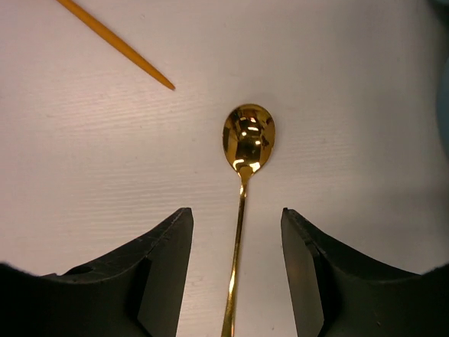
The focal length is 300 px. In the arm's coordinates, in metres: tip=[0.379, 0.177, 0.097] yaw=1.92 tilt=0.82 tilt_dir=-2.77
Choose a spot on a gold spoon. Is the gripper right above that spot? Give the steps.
Gold spoon: pixel (248, 132)
Going straight down, the gripper lands at: (240, 195)
Error right in the picture ≈ 0.007 m
Error up in the picture ≈ 0.049 m
Picture right, in the arm's axes = (cos(yaw), sin(yaw)) = (cos(1.92), sin(1.92)) = (-0.342, 0.940)
Picture up, in the arm's axes = (-sin(yaw), cos(yaw)) = (-0.940, -0.342)
Move = error right * picture right + error up * picture up = 0.007 * (-0.342, 0.940) + 0.049 * (-0.940, -0.342) = (-0.048, -0.010) m
Target = tip + move = (0.379, 0.177) + (-0.048, -0.010) = (0.331, 0.167) m
Distance to move = sqrt((-0.048)^2 + (-0.010)^2) = 0.049 m
Lined up (within 0.02 m)? 0.049 >= 0.02, so no
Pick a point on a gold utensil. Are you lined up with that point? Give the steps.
Gold utensil: pixel (92, 23)
Going straight down, the gripper lands at: (240, 195)
Error right in the picture ≈ -0.114 m
Error up in the picture ≈ 0.135 m
Picture right, in the arm's axes = (cos(yaw), sin(yaw)) = (cos(1.92), sin(1.92)) = (-0.342, 0.940)
Picture up, in the arm's axes = (-sin(yaw), cos(yaw)) = (-0.940, -0.342)
Move = error right * picture right + error up * picture up = -0.114 * (-0.342, 0.940) + 0.135 * (-0.940, -0.342) = (-0.088, -0.153) m
Target = tip + move = (0.379, 0.177) + (-0.088, -0.153) = (0.291, 0.024) m
Distance to move = sqrt((-0.088)^2 + (-0.153)^2) = 0.177 m
Lined up (within 0.02 m)? 0.177 >= 0.02, so no
